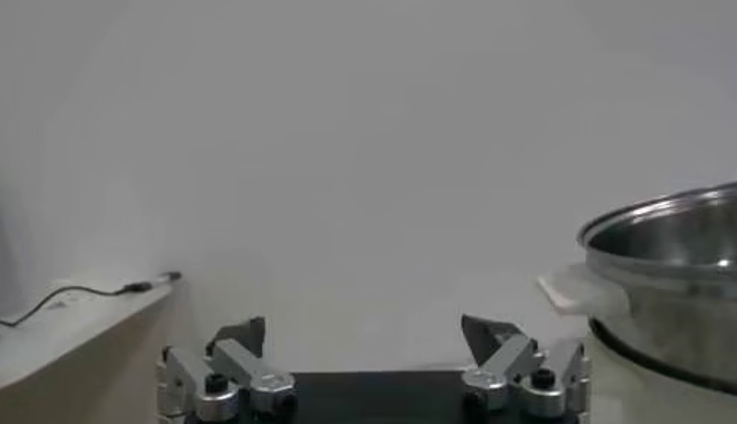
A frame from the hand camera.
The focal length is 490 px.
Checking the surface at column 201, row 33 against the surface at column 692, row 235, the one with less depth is the surface at column 692, row 235.
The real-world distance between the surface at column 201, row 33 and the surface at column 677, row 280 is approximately 26.1 inches.
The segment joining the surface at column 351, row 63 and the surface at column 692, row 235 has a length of 18.0 inches.
